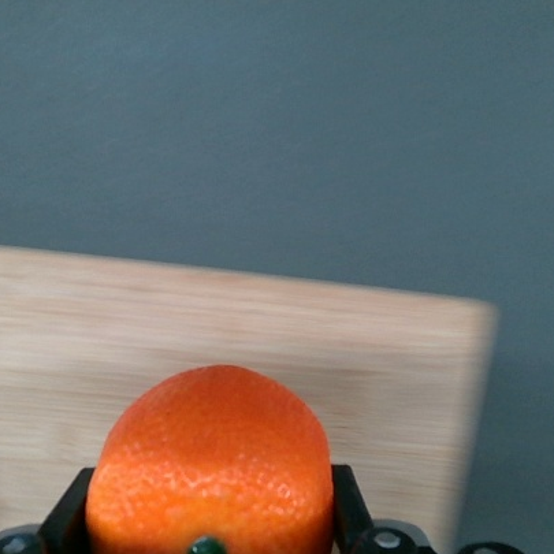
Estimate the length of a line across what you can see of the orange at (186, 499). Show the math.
Actual size ≈ 5.9 cm
Opposite edges: (88, 499), (331, 499)
Size in pixels = 331 - 88 = 243 px
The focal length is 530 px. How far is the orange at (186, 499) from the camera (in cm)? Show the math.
Depth = focal length · actual size / size in pixels = 530 · 5.9 / 243 = 12.9 cm
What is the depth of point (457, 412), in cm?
24.1
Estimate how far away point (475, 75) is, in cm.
22.9
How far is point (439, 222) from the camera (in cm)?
23.9
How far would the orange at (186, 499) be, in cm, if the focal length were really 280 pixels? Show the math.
Depth = focal length · actual size / size in pixels = 280 · 5.9 / 243 = 6.8 cm
